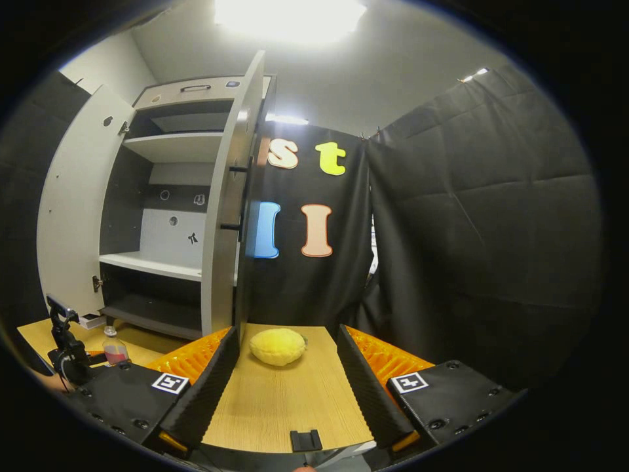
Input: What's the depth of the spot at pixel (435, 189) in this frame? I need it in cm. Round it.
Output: 76 centimetres
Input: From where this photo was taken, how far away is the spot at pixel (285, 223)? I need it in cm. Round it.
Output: 104 centimetres
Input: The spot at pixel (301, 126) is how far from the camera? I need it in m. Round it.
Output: 1.16 metres
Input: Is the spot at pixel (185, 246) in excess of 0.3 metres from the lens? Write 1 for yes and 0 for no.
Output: 1
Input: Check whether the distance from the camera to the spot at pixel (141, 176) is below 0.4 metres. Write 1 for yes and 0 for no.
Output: 0
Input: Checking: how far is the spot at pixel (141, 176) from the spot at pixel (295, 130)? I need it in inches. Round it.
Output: 36 inches
